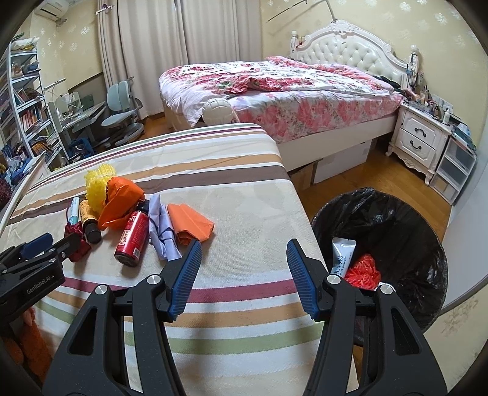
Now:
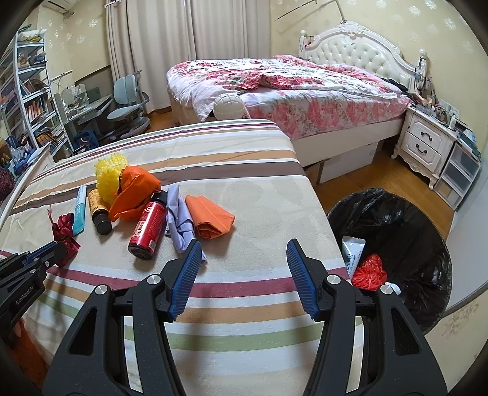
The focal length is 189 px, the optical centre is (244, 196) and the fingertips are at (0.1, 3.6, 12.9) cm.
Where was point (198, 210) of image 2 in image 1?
[178, 218]
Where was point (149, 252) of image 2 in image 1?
[134, 259]
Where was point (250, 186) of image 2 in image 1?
[231, 192]
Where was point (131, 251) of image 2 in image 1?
[118, 259]
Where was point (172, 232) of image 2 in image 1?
[153, 240]
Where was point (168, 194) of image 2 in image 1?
[150, 204]
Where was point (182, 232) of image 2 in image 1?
[163, 240]
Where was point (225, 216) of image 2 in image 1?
[205, 224]
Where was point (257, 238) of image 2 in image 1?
[236, 244]
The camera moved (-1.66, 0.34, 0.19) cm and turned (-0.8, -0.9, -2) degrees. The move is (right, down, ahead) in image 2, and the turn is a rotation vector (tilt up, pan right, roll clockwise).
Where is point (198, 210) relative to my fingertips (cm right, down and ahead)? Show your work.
Match in image 1: (178, 218)
Lens distortion: too large to triangulate
Estimated depth ≈ 15.5 cm
Right of the camera = (x - centre x) * depth / focal length = (198 - 244) * 15.5 / 189 = -3.8 cm
Down from the camera = (y - centre y) * depth / focal length = (210 - 196) * 15.5 / 189 = 1.1 cm
From the fingertips = (right, down, depth) - fingertips = (-3.8, 1.1, 15.5) - (0.1, 3.6, 12.9) = (-3.9, -2.5, 2.6) cm
Would the fingertips close on that exact spot? no
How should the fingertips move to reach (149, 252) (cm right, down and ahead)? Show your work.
Match in image 1: (134, 259)
Lens distortion: too large to triangulate
Estimated depth ≈ 13.5 cm
Right of the camera ≈ -7.7 cm
Down from the camera ≈ 4.5 cm
From the fingertips = (right, down, depth) - fingertips = (-7.7, 4.5, 13.5) - (0.1, 3.6, 12.9) = (-7.8, 0.9, 0.6) cm
Would the fingertips close on that exact spot? no
